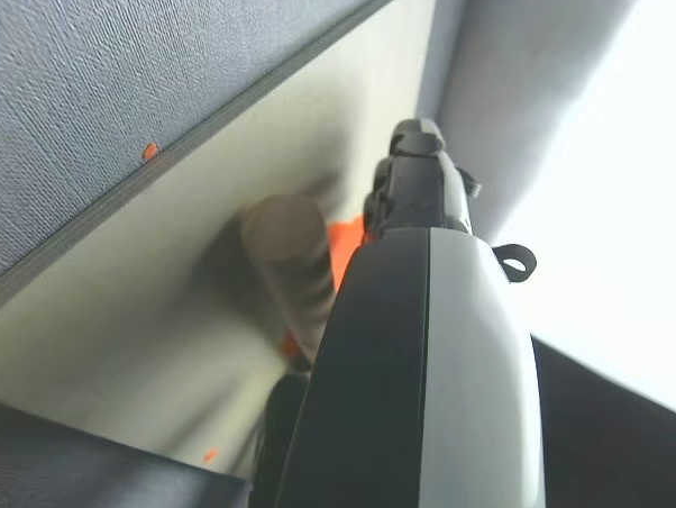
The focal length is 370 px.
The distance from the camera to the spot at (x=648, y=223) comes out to 300 mm.
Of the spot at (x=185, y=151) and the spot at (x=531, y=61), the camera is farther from the spot at (x=531, y=61).
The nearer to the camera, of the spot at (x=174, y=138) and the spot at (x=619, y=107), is the spot at (x=174, y=138).
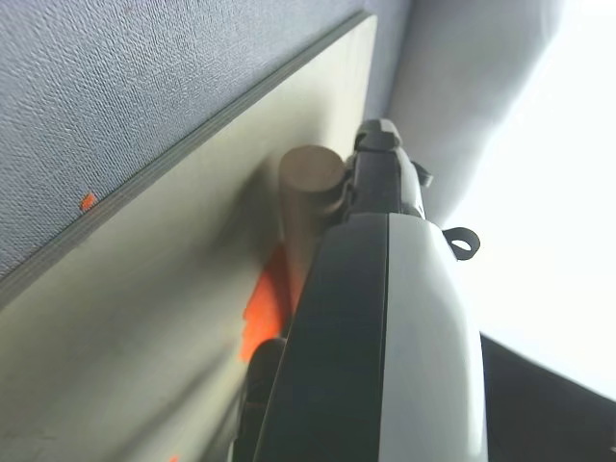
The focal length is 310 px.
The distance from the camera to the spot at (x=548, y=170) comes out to 279 mm.
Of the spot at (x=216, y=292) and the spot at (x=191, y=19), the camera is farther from the spot at (x=216, y=292).
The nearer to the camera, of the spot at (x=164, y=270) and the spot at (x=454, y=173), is the spot at (x=164, y=270).
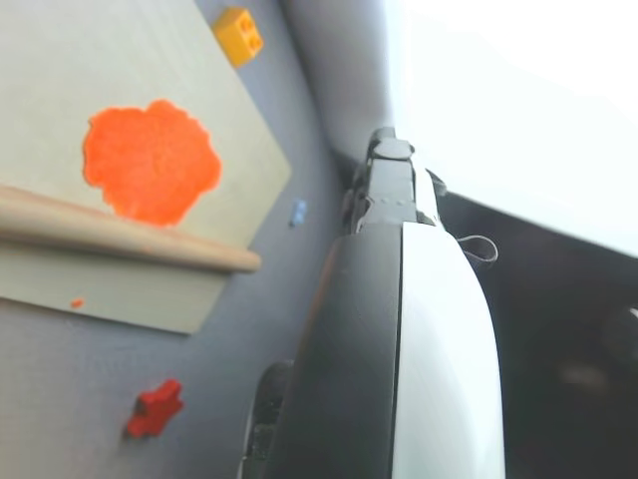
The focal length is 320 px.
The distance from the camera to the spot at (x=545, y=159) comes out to 349 mm.
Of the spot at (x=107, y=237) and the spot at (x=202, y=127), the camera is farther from the spot at (x=202, y=127).
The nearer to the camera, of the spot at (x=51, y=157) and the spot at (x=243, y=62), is the spot at (x=51, y=157).
